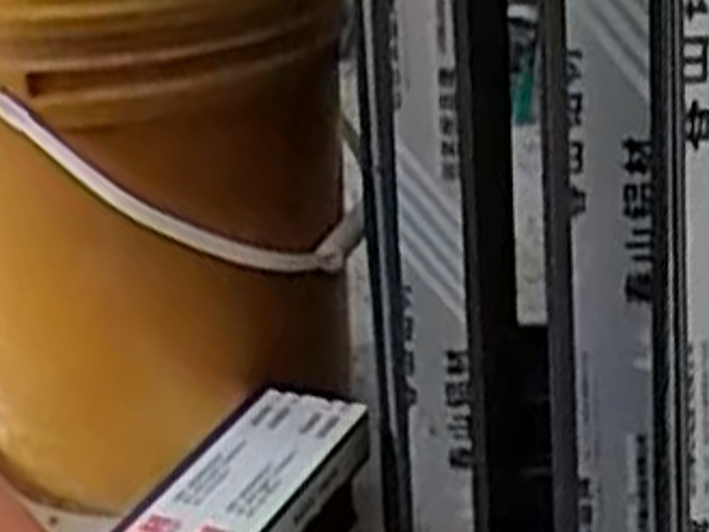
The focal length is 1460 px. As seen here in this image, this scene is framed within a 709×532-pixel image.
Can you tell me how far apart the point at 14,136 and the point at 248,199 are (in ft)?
0.44

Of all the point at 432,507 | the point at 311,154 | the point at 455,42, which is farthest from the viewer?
the point at 311,154

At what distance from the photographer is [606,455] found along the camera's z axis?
61.3 cm

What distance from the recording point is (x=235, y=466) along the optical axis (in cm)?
85.6

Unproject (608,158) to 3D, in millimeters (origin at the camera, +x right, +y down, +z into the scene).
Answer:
(105, -45, 600)

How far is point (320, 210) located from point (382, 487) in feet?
0.58

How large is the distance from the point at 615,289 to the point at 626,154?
0.06m

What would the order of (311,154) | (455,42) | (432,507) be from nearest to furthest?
(455,42) → (432,507) → (311,154)

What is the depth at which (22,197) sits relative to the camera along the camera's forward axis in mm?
843

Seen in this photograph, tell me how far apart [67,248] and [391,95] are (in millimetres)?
226

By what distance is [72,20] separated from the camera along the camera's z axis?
83.2 centimetres

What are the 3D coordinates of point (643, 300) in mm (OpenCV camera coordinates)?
(118, 14, 593)

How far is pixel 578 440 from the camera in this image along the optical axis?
24.50 inches

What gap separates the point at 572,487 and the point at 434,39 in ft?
0.76

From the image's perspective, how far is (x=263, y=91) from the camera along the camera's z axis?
83.7 centimetres

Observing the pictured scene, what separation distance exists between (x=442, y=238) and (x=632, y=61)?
218 millimetres

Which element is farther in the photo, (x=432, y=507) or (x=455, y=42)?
(x=432, y=507)

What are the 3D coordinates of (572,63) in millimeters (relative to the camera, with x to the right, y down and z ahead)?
(85, -80, 569)

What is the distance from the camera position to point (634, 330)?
1.959 feet

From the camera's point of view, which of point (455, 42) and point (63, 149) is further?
point (63, 149)

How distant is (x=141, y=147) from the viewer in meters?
0.82

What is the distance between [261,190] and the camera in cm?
85.5
